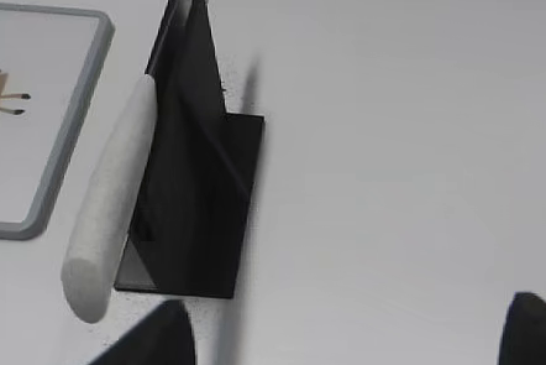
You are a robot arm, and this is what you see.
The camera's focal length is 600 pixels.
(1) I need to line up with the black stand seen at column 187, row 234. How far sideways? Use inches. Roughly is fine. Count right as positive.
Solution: -4
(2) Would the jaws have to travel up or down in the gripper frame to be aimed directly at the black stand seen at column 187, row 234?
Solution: down
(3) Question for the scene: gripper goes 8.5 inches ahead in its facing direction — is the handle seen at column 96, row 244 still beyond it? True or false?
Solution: false
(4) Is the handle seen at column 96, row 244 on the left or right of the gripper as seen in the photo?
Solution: left
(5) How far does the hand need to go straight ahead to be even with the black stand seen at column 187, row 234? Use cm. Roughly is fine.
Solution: 25
